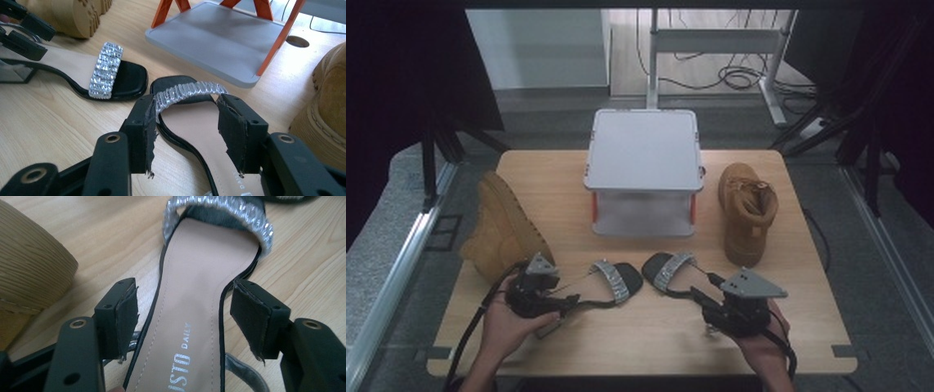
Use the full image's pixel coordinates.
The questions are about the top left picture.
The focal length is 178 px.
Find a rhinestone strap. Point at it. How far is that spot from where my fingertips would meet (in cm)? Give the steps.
Where the fingertips would meet: pixel (186, 108), depth ~ 11.2 cm
Rhinestone strap: pixel (105, 68), depth ~ 24.4 cm
Forward = object depth - fingertip depth = 24.4 - 11.2 = 13.2 cm
Right of the fingertips ~ -10.1 cm
Down from the fingertips ~ -4.6 cm
Straight-line distance = sqrt(forward**2 + right**2 + down**2) = sqrt(13.2**2 + (-10.1)**2 + (-4.6)**2) = 17.2 cm
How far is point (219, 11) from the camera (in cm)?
45.2
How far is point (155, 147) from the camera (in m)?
0.212
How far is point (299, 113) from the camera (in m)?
0.223
